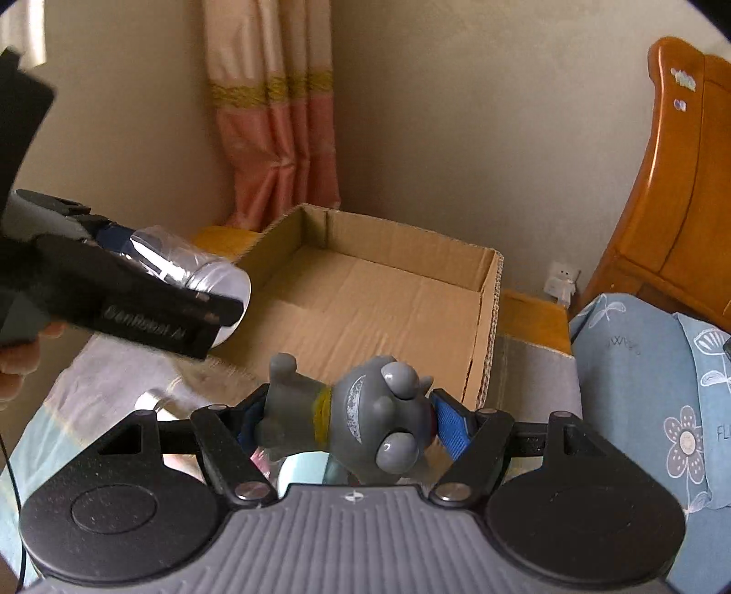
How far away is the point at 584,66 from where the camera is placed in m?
0.457

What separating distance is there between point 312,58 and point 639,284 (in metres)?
0.817

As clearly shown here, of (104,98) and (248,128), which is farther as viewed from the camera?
(248,128)

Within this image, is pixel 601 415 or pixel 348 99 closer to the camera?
pixel 601 415

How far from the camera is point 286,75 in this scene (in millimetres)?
497

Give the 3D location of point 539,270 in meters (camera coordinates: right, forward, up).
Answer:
(0.518, 0.843, 0.122)

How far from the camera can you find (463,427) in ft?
0.318

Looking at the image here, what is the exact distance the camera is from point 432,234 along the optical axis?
36.6 centimetres

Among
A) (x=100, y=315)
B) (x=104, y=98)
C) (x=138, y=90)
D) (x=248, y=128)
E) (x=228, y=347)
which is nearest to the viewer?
(x=100, y=315)

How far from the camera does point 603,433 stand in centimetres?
39.3

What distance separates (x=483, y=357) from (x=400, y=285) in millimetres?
162

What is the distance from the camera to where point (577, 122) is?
0.553 m

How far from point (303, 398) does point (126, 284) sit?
0.244ft

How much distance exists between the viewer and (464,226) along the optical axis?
2.858 feet

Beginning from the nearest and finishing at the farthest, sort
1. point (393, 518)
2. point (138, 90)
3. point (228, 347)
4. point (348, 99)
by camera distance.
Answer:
point (393, 518) → point (228, 347) → point (138, 90) → point (348, 99)

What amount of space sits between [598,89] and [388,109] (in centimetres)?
52.5

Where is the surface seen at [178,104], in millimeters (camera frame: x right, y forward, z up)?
(-337, 501, 404)

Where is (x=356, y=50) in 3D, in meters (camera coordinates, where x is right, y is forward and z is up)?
(0.007, 0.658, 0.654)

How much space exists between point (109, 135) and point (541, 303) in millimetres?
719

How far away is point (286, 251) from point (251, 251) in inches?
2.89

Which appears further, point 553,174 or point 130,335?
point 553,174

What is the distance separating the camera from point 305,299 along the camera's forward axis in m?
0.372

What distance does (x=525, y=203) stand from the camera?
74.7 centimetres
